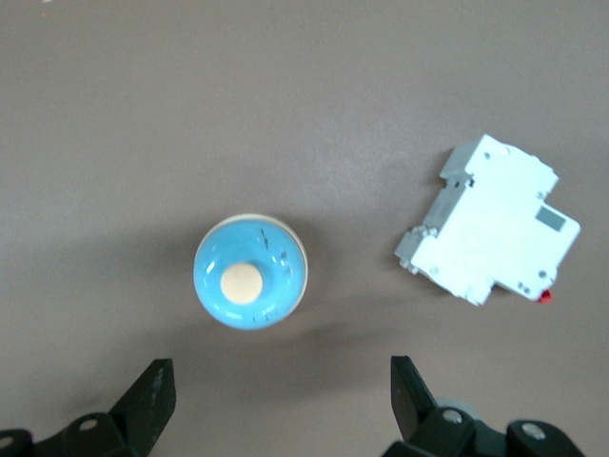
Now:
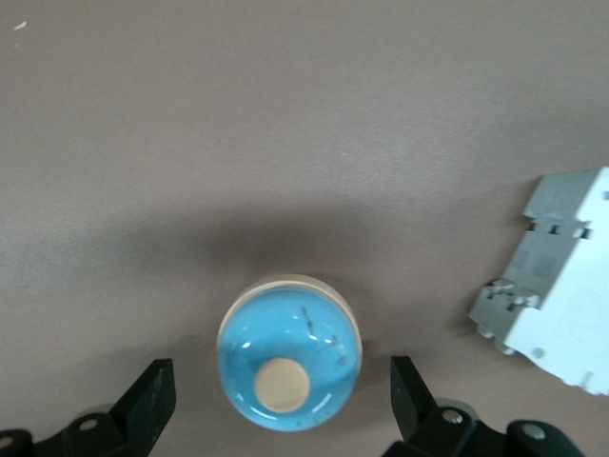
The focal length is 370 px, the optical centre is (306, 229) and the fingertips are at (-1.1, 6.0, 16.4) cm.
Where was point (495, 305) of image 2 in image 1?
[410, 240]
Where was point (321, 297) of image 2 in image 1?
[277, 226]
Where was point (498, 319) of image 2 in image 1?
[410, 249]
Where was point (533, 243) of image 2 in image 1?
[443, 196]
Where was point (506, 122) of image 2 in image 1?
[430, 104]
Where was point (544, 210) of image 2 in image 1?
[450, 170]
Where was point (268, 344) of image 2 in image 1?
[233, 254]
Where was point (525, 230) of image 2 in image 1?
[440, 188]
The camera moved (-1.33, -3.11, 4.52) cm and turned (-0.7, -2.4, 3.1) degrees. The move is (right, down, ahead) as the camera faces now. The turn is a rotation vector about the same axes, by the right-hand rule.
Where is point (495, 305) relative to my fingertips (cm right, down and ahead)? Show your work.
Same point in image 1: (410, 240)
Lens distortion: small
With the camera's turn undone = (410, 240) rotated by (0.7, 2.4, -3.1) degrees = (427, 229)
Disparity in y = 229 - 305 = -76 px
Pixels from centre = 229 - 229 = 0 px
Depth = (focal length * move down - pixels from centre * move ahead) / disparity = (370 * (-3.11) - 0 * 4.52) / (-76) = (-1150.7 - 0) / (-76) = -1150.7 / (-76) = 15.1 cm
Right of the camera = (x - centre x) * depth / focal length = (495 - 306) * 15.1 / 370 = 7.7 cm
Down from the camera = (y - centre y) * depth / focal length = (305 - 229) * 15.1 / 370 = 3.1 cm
From the fingertips = (right, down, depth) - fingertips = (7.7, 3.1, 15.1) - (-1.1, 6.0, 16.4) = (8.8, -2.9, -1.3) cm
Would the fingertips close on that exact spot? no
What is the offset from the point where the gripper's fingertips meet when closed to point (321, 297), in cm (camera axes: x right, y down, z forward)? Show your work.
Same point in image 1: (277, 226)
Lens distortion: small
With the camera's turn undone = (277, 226) rotated by (0.7, 2.4, -3.1) degrees = (292, 223)
Disparity in y = 223 - 297 = -74 px
Pixels from centre = 223 - 229 = -6 px
Depth = (focal length * move down - pixels from centre * move ahead) / disparity = (370 * (-3.11) - (-6) * 4.52) / (-74) = (-1150.7 - (-27.12)) / (-74) = -1123.58 / (-74) = 15.2 cm
Right of the camera = (x - centre x) * depth / focal length = (321 - 306) * 15.2 / 370 = 0.6 cm
Down from the camera = (y - centre y) * depth / focal length = (297 - 229) * 15.2 / 370 = 2.8 cm
From the fingertips = (right, down, depth) - fingertips = (0.6, 2.8, 15.2) - (-1.1, 6.0, 16.4) = (1.7, -3.2, -1.2) cm
Would the fingertips close on that exact spot? no
